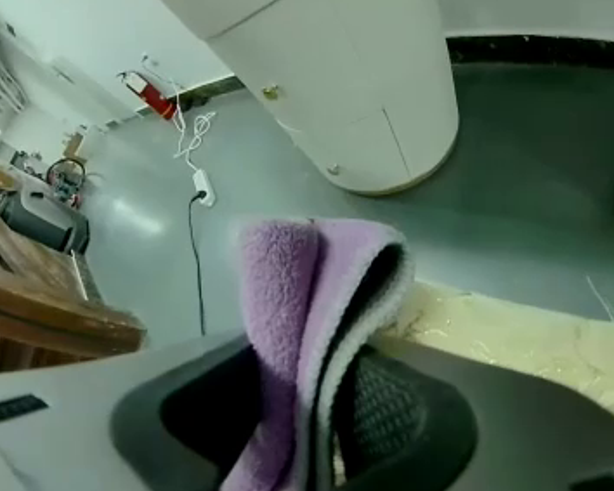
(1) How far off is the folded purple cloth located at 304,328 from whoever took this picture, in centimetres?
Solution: About 9 centimetres.
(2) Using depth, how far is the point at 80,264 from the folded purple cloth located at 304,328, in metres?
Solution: About 1.99 metres.
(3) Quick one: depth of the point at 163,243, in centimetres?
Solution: About 106 centimetres.
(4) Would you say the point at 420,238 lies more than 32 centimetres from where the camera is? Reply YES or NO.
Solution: YES.
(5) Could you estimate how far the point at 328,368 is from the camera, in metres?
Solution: About 0.09 metres.
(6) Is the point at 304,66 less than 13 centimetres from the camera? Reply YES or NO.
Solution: NO.
